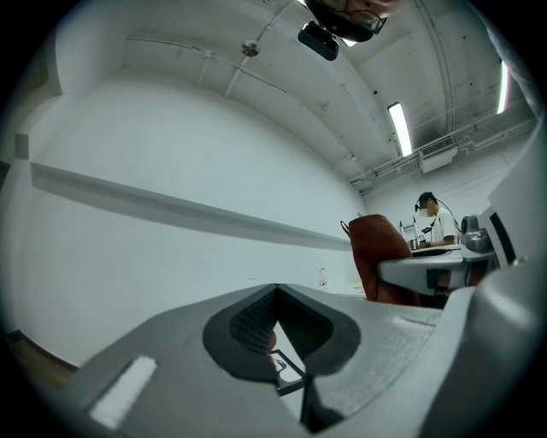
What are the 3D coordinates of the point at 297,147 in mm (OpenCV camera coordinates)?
(329, -1078, 1785)

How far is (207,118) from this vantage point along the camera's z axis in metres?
0.994

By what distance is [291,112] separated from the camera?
1515mm

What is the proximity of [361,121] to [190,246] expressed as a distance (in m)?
2.922

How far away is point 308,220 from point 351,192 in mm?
2000

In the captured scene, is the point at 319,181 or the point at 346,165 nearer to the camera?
the point at 319,181

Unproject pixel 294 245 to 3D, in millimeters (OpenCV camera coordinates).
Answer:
(206, 289, 1353)

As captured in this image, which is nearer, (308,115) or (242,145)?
(242,145)

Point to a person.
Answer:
[436,225]

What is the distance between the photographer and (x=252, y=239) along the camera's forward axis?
3.600 ft

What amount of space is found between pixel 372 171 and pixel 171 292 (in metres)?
3.568

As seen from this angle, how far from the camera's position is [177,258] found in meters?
0.716

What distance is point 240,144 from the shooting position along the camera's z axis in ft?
3.791

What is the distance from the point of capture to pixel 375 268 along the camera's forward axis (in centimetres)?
14.0

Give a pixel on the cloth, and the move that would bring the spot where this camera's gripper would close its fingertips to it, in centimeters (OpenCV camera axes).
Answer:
[380,257], offset (13.2, -0.2, 2.9)

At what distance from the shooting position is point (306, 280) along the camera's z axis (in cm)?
132.4

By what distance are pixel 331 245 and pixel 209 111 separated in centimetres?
225.6

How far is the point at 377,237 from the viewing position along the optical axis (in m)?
0.146

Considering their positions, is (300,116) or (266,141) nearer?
(266,141)
